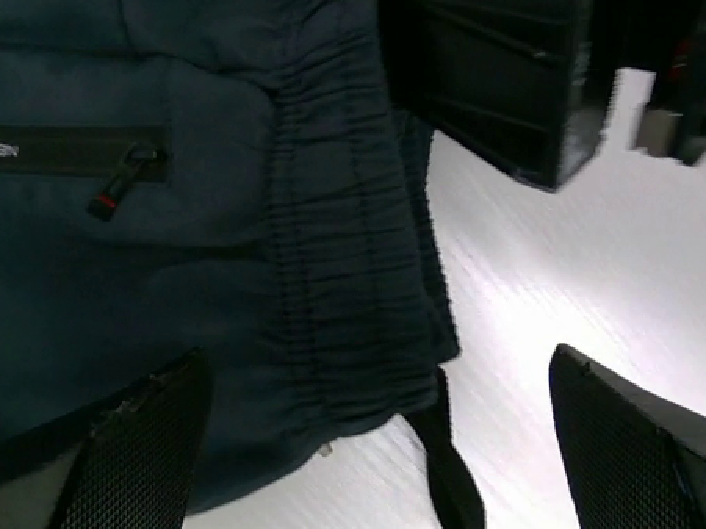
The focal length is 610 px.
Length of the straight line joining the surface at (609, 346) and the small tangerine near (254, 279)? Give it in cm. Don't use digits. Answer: Small tangerine not found.
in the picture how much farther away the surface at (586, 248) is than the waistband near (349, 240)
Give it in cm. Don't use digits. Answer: Six centimetres.
